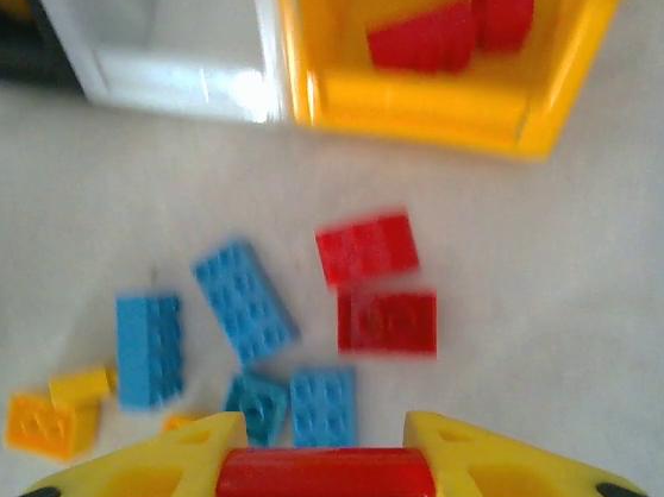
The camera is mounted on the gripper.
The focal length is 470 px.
closer to camera (the surface at (517, 482) vs the surface at (12, 244)) = The surface at (517, 482).
closer to viewer the red brick located at (324, 495) vs the surface at (299, 161) = The red brick located at (324, 495).
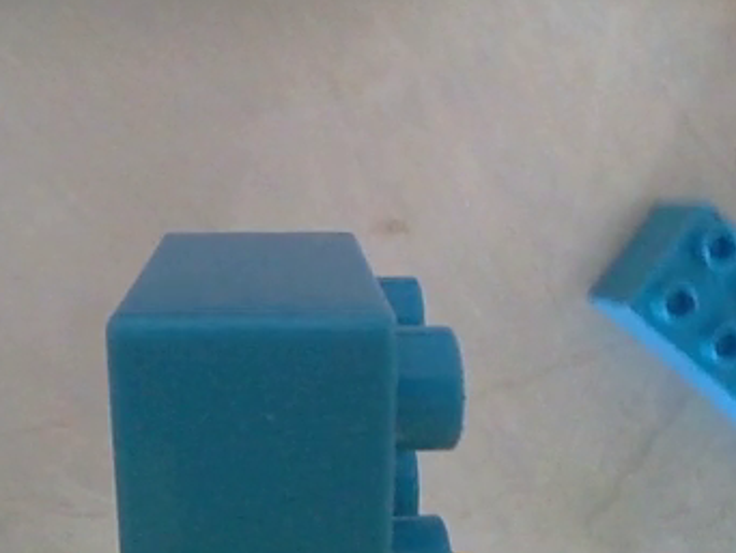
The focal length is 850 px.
closer to camera (the surface at (425, 104) vs the blue lego located at (255, 470)) = The blue lego located at (255, 470).
closer to viewer the surface at (282, 300) vs the surface at (646, 100) = The surface at (282, 300).
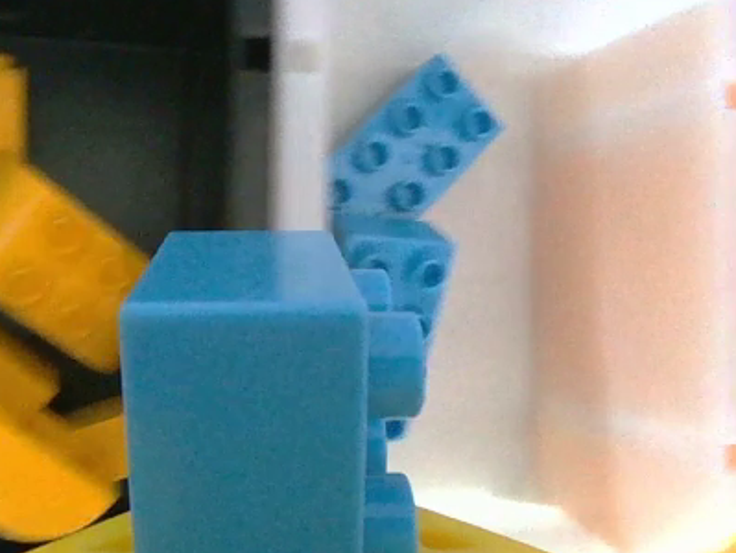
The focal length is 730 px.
closer to camera (the tall blue brick located at (242, 452) vs the white bin located at (613, 194)) = The tall blue brick.
closer to viewer the yellow bricks located at (6, 247) vs the surface at (61, 391) = The yellow bricks located at (6, 247).
